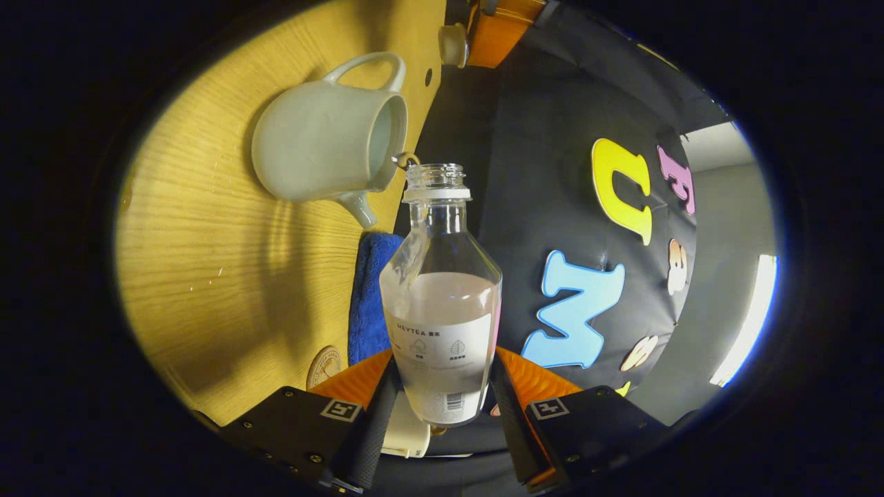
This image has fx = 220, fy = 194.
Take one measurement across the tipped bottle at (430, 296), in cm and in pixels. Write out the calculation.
Actual size: about 5.4 cm
Edges: (382, 303), (501, 286)
Apparent size = sqrt((501 - 382)^2 + (303 - 286)^2) = 120 px
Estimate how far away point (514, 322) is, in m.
0.444
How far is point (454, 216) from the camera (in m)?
0.093
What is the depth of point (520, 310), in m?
0.442
